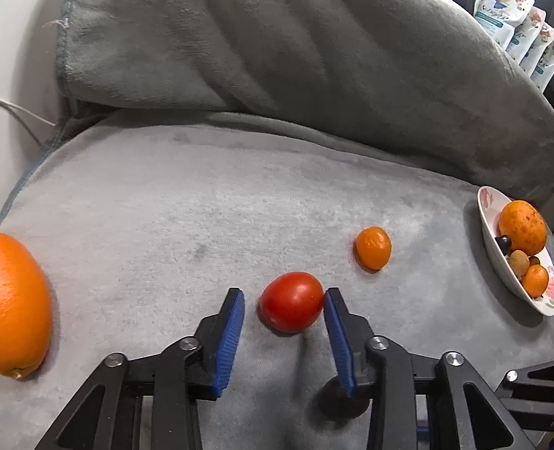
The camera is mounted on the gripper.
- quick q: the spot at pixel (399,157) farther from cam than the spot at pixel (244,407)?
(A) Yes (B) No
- A
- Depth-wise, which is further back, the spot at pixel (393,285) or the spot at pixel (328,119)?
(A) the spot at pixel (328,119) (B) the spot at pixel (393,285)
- A
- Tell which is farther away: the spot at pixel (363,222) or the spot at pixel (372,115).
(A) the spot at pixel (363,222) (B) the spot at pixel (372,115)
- B
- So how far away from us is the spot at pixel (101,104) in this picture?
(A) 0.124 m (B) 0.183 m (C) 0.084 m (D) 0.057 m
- B
